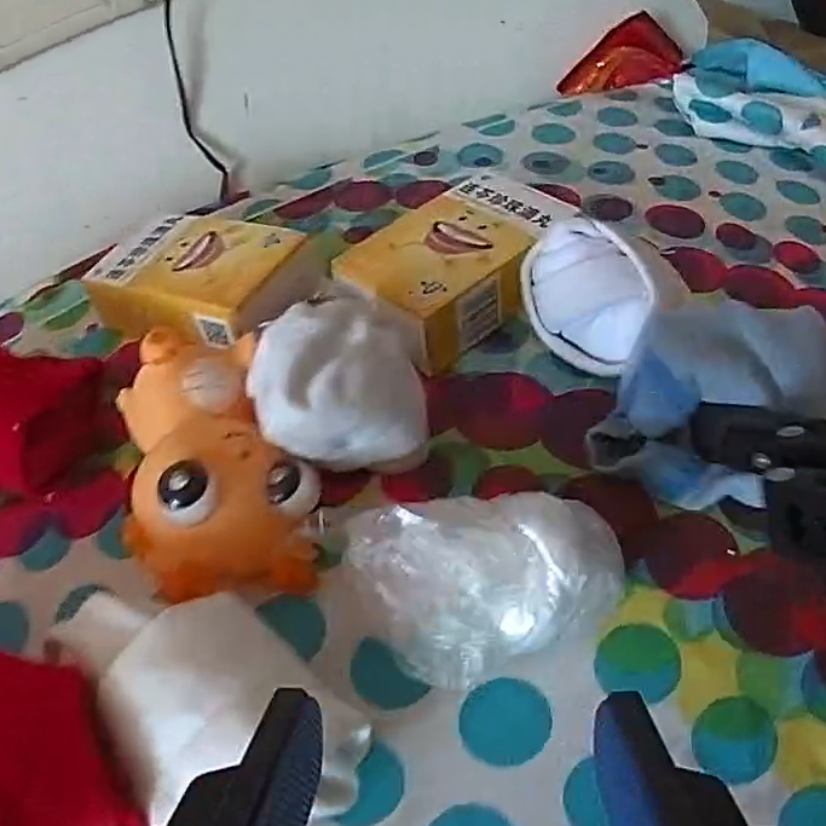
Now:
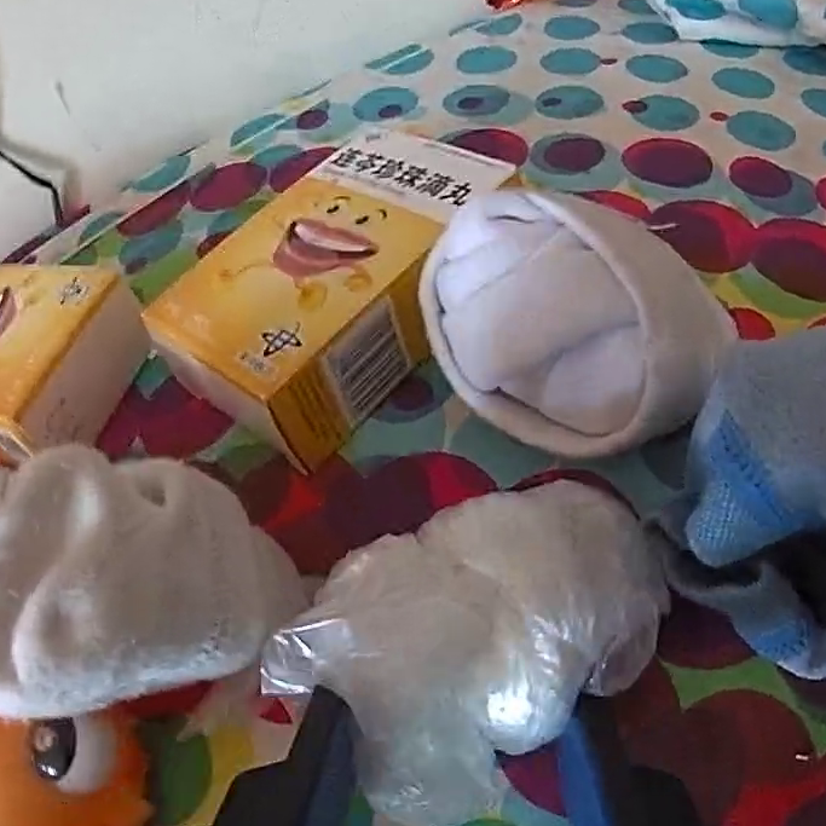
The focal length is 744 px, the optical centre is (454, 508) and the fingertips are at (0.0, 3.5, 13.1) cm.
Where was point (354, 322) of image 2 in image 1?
[479, 283]
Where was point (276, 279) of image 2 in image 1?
[427, 253]
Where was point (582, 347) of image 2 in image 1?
[612, 313]
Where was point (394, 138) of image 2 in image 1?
[500, 180]
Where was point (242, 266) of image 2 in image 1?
[403, 242]
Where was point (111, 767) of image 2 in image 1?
[309, 507]
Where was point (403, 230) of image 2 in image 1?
[509, 236]
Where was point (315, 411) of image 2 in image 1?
[446, 334]
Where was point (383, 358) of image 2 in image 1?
[488, 312]
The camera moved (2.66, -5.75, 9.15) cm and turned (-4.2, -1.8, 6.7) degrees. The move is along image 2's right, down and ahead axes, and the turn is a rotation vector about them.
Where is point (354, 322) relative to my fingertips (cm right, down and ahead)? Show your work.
Match in image 1: (479, 283)
Lens distortion: small
Without the rotation = (479, 283) rotated by (4.2, 1.8, -6.7) degrees = (473, 219)
Disparity in x = 473 − 354 = 119 px
Pixels from centre = 473 − 454 = 19 px
Depth = (focal length × move right − pixels from centre × move ahead) ÷ disparity = (744 × 2.66 − 19 × 9.15) ÷ 119 = (1979.04 − 173.85) ÷ 119 = 1805.19 ÷ 119 = 15.2 cm
Right of the camera = (x − centre x) × depth ÷ focal length = (354 − 454) × 15.2 ÷ 744 = -2.0 cm
Down from the camera = (y − centre y) × depth ÷ focal length = (322 − 508) × 15.2 ÷ 744 = -3.8 cm
Offset = (right, down, depth) − fingertips = (-2.0, -3.8, 15.2) − (0.0, 3.5, 13.1) = (-2.0, -7.3, 2.1) cm
If I closed now, would that point be between the fingertips? no
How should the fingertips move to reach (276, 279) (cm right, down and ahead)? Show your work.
Match in image 1: (427, 253)
Lens distortion: small
Without the rotation = (427, 253) rotated by (4.2, 1.8, -6.7) degrees = (416, 195)
Disparity in x = 416 − 276 = 140 px
Pixels from centre = 416 − 454 = -38 px
Depth = (focal length × move right − pixels from centre × move ahead) ÷ disparity = (744 × 2.66 − (-38) × 9.15) ÷ 140 = (1979.04 − (-347.7)) ÷ 140 = 2326.74 ÷ 140 = 16.6 cm
Right of the camera ≈ -4.2 cm
Down from the camera ≈ -5.4 cm
Offset = (right, down, depth) − fingertips = (-4.2, -5.4, 16.6) − (0.0, 3.5, 13.1) = (-4.2, -8.9, 3.5) cm
If I closed now, would that point be between the fingertips? no
